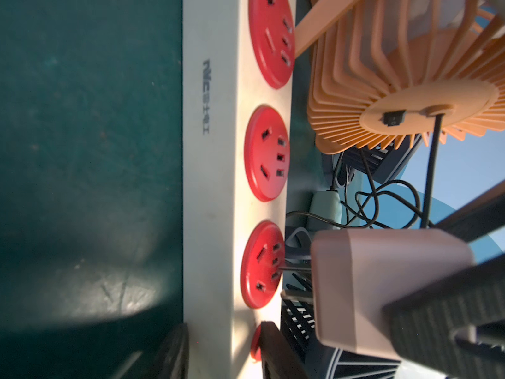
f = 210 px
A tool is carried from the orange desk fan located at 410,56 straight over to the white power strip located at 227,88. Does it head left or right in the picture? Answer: left
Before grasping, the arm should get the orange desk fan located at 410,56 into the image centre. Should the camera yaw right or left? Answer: right
